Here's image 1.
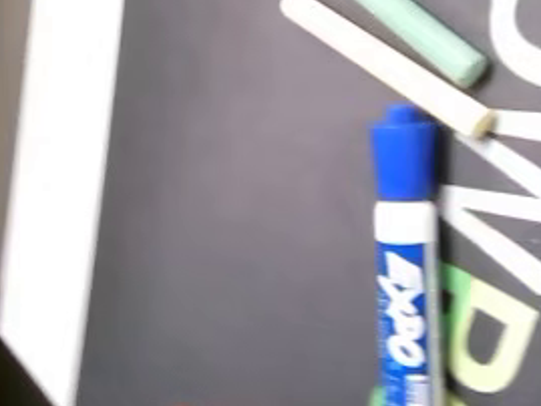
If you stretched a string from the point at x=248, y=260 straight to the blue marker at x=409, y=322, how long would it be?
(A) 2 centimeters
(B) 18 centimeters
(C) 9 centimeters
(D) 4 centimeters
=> C
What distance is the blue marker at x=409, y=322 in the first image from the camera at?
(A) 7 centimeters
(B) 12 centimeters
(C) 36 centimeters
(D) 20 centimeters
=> D
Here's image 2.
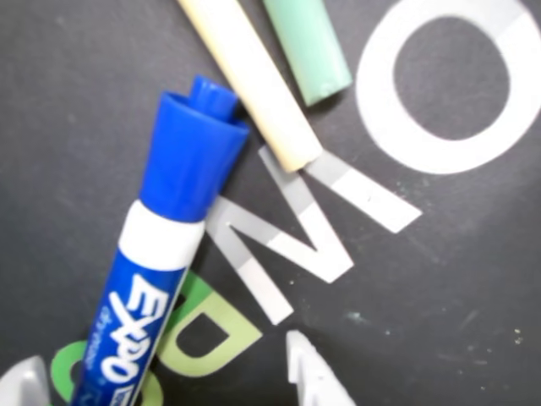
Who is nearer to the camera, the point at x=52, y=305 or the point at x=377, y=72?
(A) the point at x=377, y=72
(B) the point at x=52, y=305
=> A
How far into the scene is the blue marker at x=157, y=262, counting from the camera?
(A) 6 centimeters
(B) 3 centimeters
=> A
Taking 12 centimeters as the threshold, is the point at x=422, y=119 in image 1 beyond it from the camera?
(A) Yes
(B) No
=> A
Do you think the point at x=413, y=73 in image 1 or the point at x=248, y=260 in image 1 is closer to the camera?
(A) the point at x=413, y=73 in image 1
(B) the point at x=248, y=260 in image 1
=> A
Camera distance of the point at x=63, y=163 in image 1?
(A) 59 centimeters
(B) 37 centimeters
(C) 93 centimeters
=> B
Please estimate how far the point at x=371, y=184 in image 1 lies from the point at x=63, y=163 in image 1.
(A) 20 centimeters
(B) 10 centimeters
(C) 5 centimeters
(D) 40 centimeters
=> A
